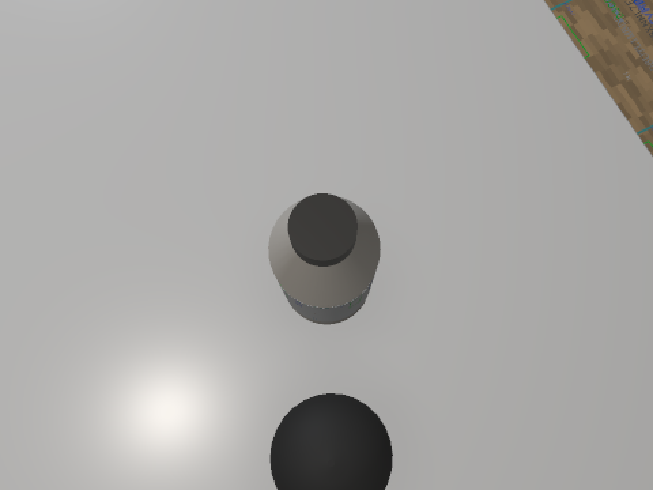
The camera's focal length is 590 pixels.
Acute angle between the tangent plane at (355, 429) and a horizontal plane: 38 deg
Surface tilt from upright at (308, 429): 53 deg
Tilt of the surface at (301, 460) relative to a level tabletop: 27 deg
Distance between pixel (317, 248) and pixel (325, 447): 11 cm
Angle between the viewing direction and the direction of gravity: 14 deg
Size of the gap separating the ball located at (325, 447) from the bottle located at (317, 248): 4 cm
